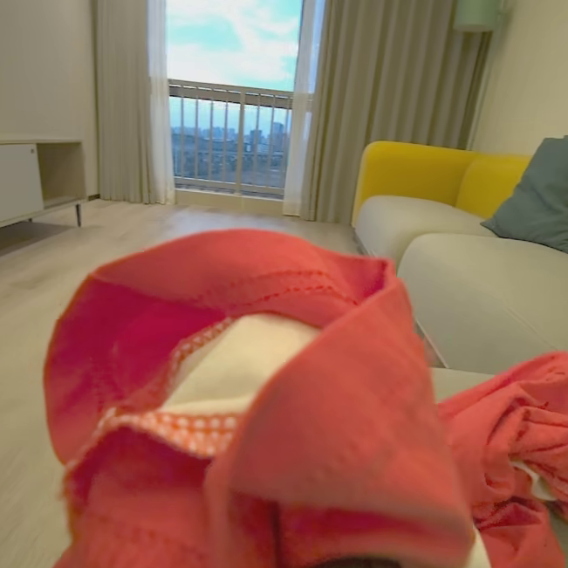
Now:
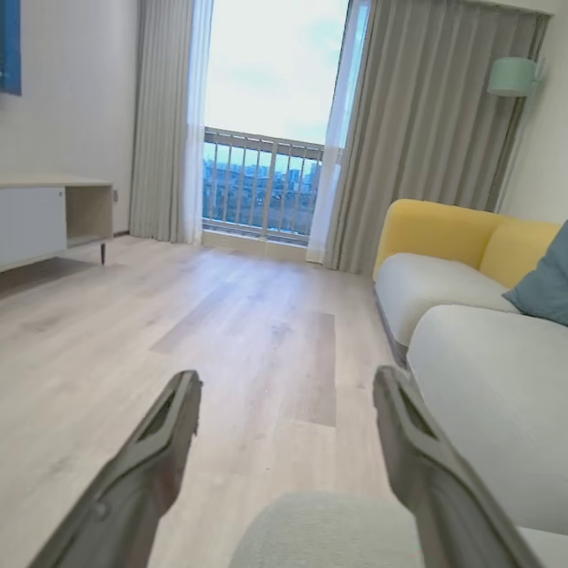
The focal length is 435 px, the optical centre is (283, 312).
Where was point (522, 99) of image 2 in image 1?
[488, 34]
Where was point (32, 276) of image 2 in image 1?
[11, 239]
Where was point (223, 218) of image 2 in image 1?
[195, 175]
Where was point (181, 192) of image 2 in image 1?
[152, 149]
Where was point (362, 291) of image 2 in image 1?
[342, 237]
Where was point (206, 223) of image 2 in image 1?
[178, 182]
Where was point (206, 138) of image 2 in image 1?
[171, 91]
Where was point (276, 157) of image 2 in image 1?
[244, 108]
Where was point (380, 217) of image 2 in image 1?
[355, 163]
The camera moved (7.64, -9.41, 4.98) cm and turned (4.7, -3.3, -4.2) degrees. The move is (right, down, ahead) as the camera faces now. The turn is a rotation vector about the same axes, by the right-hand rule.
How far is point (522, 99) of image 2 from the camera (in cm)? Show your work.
Match in image 1: (488, 34)
Lens distortion: too large to triangulate
Depth by eye: about 322.5 cm
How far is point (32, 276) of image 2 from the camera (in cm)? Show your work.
Match in image 1: (11, 239)
Lens distortion: small
With the camera's turn undone = (11, 239) rotated by (-4.7, 3.3, 4.2) degrees = (52, 259)
Disparity in x = 52 - 32 = 20 px
Pixels from centre = 52 - 283 = -231 px
Depth = (focal length * move right - pixels from centre * move ahead) / disparity = (435 * 7.64 - (-231) * 4.98) / 20 = (3323.4 - (-1150.38)) / 20 = 4473.78 / 20 = 223.7 cm
